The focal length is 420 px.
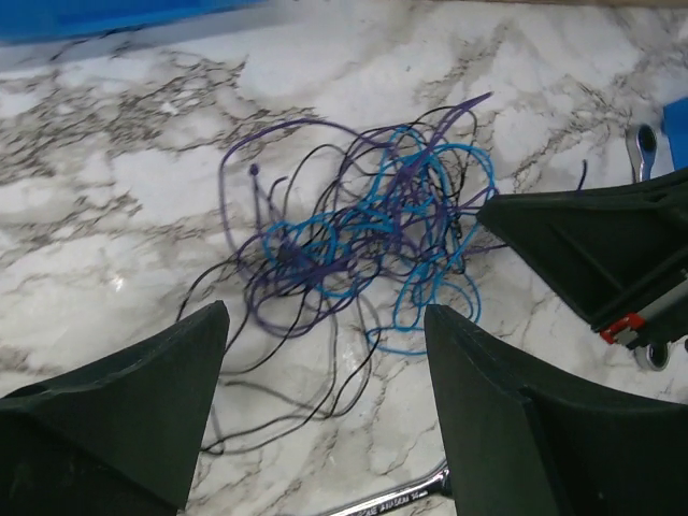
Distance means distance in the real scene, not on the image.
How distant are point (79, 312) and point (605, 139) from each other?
1.433 feet

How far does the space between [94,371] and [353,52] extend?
0.857ft

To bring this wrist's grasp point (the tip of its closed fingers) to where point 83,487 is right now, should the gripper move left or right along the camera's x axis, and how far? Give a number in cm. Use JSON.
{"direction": "left", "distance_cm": 3.7}

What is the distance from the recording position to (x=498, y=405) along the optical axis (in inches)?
3.31

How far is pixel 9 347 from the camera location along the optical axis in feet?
0.636

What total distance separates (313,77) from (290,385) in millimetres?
192

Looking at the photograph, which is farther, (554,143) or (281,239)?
(554,143)

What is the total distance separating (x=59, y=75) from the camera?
0.209 metres

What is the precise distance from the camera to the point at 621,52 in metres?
0.406

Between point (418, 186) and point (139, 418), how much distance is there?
244mm

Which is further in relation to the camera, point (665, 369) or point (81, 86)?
point (665, 369)

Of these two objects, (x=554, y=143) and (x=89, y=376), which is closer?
(x=89, y=376)

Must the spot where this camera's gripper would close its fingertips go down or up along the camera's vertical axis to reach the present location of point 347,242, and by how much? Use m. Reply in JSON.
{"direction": "up", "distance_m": 0.032}

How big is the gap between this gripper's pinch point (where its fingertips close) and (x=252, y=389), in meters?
0.115

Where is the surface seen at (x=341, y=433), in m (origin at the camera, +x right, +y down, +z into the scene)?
(-0.003, 0.106, 0.260)

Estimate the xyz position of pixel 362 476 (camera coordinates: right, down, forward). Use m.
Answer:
(0.010, 0.135, 0.264)

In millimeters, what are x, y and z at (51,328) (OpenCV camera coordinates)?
(-143, 32, 201)

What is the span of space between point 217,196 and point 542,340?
27.0 cm

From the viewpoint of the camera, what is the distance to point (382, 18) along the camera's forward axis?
29.2cm

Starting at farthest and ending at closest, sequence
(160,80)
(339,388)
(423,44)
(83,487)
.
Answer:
1. (423,44)
2. (339,388)
3. (160,80)
4. (83,487)

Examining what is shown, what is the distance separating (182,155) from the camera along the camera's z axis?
9.11 inches

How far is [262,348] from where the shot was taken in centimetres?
24.3

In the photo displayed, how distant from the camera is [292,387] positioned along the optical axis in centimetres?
24.9

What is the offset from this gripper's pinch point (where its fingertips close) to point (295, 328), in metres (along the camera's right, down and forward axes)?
(-0.025, 0.020, 0.103)

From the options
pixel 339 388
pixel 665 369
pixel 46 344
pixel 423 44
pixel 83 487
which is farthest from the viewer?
pixel 665 369

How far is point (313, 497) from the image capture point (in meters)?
0.249

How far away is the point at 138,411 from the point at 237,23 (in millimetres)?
241
